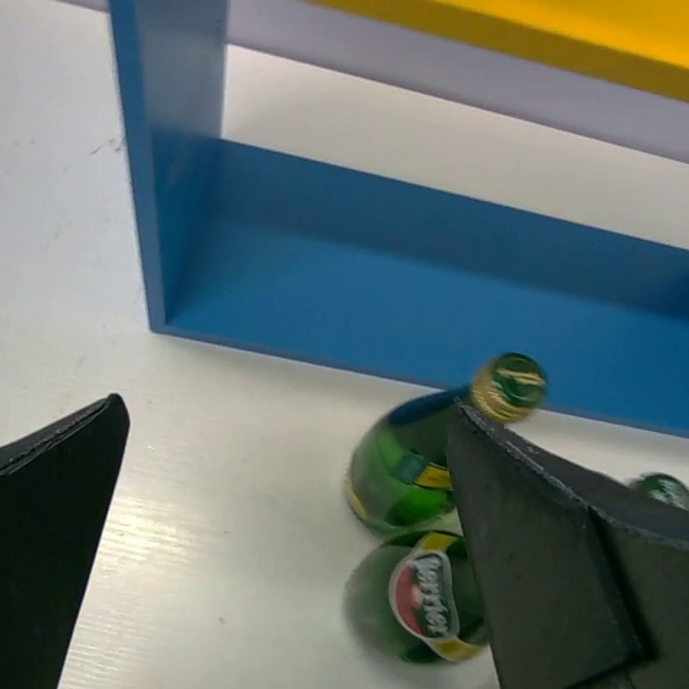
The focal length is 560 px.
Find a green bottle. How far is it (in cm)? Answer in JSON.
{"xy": [415, 609], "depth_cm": 24.8}
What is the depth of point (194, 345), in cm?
41.3
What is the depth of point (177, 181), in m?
0.34
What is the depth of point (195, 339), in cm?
41.4
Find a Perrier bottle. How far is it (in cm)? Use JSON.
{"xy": [396, 484], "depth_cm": 29.9}
